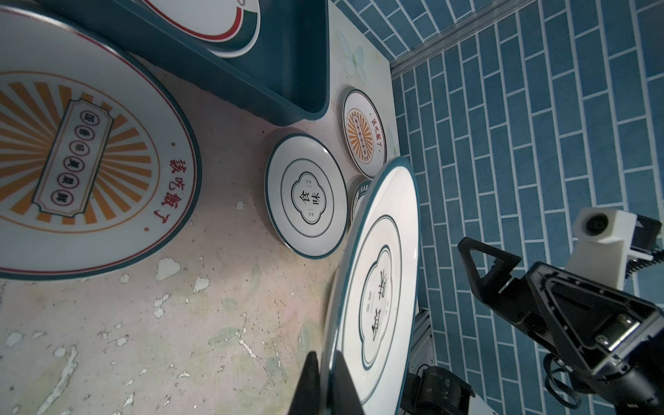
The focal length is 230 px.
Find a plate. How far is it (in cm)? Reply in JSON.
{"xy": [100, 157], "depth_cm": 19.2}
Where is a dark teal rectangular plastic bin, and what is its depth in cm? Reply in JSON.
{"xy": [275, 81], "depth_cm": 34.1}
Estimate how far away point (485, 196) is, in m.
0.634
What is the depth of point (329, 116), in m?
0.441
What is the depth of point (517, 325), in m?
0.245
